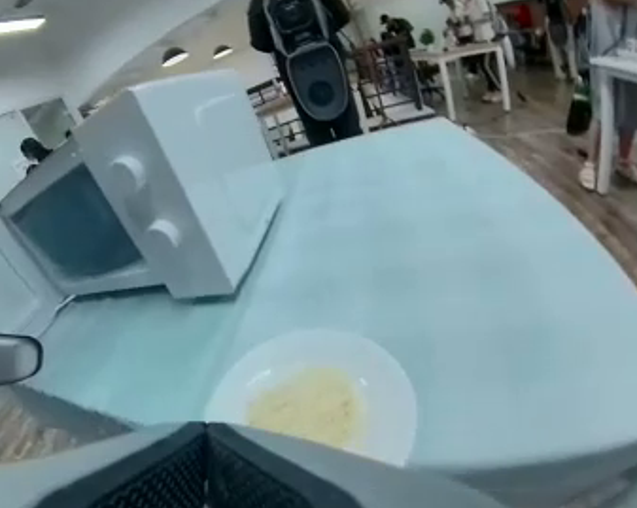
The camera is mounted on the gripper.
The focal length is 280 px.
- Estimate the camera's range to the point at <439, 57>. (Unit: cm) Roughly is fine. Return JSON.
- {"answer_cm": 278}
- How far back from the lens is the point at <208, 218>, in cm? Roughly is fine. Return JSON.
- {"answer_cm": 28}
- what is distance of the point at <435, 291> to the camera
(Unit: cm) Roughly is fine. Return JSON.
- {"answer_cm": 27}
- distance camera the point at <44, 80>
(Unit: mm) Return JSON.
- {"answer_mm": 2425}
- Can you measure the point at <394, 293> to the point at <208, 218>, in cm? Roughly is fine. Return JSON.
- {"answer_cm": 20}
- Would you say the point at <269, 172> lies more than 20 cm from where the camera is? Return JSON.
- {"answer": true}
